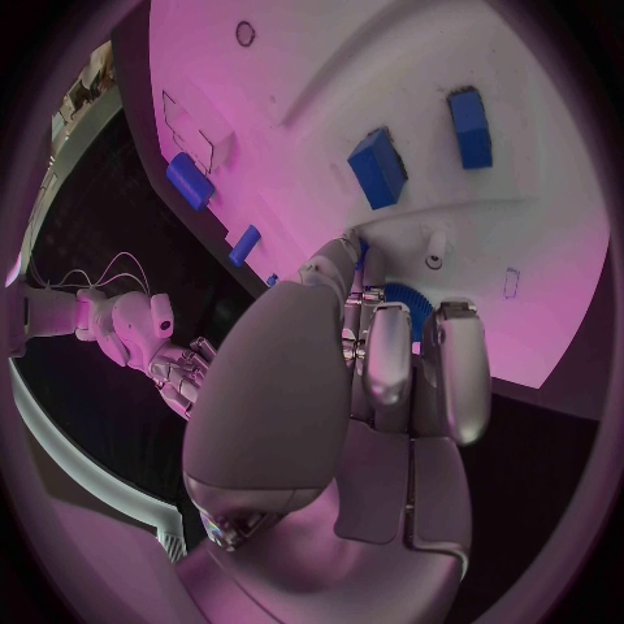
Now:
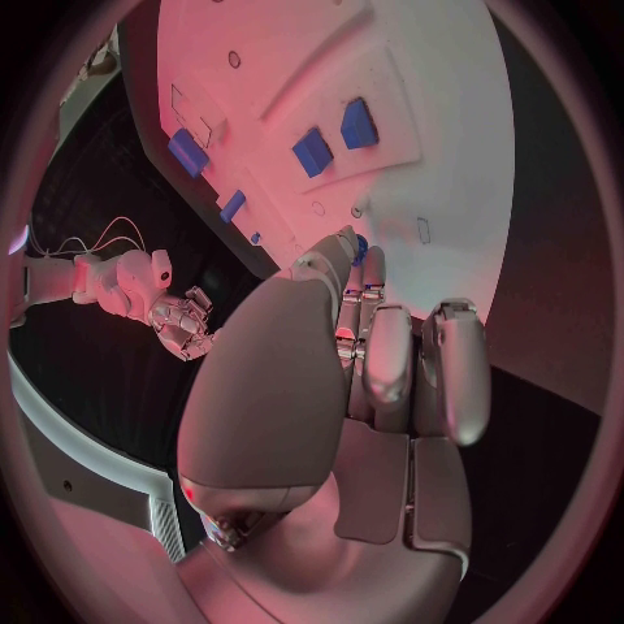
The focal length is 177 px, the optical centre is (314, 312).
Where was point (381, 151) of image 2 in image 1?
[491, 177]
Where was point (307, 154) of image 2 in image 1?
[374, 171]
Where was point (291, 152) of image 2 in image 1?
[337, 170]
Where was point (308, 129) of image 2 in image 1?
[370, 132]
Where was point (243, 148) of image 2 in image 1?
[257, 171]
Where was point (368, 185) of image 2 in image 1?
[450, 223]
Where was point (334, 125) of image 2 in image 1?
[420, 126]
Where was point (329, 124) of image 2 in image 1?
[410, 124]
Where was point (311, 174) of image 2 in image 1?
[376, 205]
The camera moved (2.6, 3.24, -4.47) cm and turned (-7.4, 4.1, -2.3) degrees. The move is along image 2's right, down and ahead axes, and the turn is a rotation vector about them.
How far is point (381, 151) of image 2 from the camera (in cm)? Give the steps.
Same point in image 1: (491, 177)
Lens distortion: too large to triangulate
Estimated depth ≈ 8.4 cm
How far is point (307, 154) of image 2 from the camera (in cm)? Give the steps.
Same point in image 1: (374, 171)
Lens distortion: too large to triangulate
Estimated depth ≈ 9.6 cm
